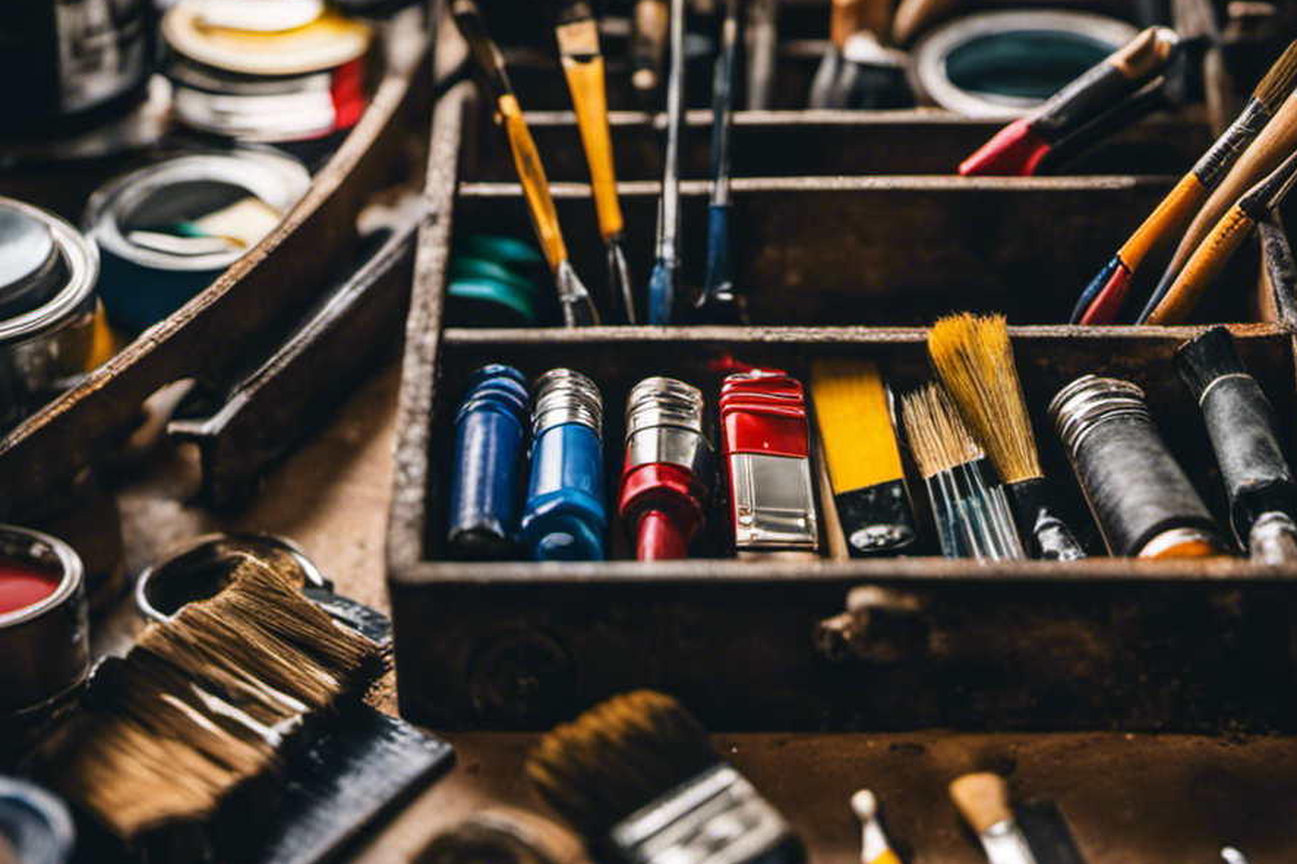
Does the camera see the paintbrush bristle at 205,702 from a shorter distance than the paint can at 1009,59?

yes

At what distance from the camera does the paintbrush metal ferrule at 699,832 appear in m?

0.763 m

How far does the camera sit from pixel 1032,145 in m?

0.956 m

How far from the camera would you say pixel 278,486 is in m?

0.933 m

What's the camera depth reading for pixel 994,255 in m?

0.960 m

Let me know the depth of pixel 678,431. I need it in m.

0.853 m

